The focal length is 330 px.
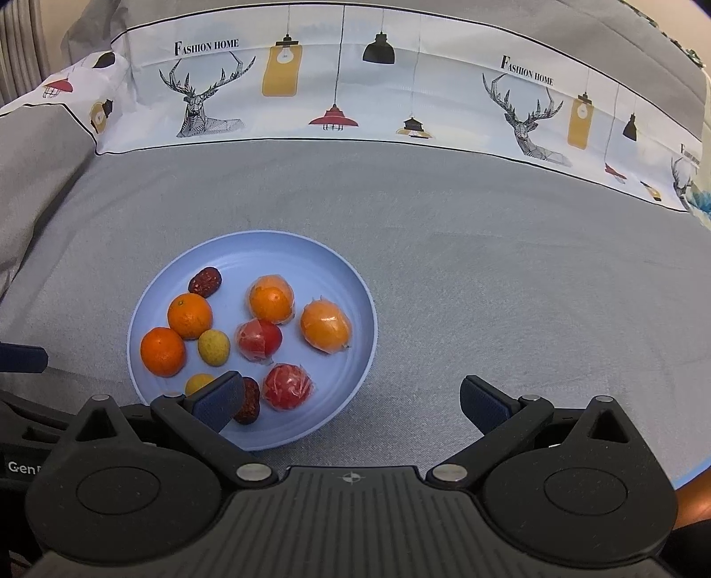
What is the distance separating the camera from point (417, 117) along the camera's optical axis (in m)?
0.528

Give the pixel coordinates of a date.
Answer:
[249,400]

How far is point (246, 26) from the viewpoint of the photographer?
1.410 ft

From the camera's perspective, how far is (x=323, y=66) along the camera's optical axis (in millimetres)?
479

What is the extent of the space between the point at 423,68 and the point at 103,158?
1.951ft

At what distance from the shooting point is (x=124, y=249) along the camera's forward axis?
31.2cm

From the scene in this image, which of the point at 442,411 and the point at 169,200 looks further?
the point at 169,200

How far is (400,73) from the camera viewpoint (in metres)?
0.492

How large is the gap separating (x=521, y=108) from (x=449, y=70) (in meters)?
0.172

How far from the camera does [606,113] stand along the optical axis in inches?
19.86

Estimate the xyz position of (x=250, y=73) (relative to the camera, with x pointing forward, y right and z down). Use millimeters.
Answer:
(479, -184, -406)

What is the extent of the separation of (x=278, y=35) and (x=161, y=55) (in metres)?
0.234

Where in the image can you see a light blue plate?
(276,248)

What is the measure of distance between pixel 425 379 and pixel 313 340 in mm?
92

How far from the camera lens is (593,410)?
0.236 feet

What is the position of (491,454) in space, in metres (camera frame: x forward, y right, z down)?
(0.063, 0.031, 0.034)

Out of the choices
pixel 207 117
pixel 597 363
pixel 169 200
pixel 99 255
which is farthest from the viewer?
pixel 207 117

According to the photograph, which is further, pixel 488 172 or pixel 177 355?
pixel 488 172

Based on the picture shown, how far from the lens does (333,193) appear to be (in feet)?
1.280
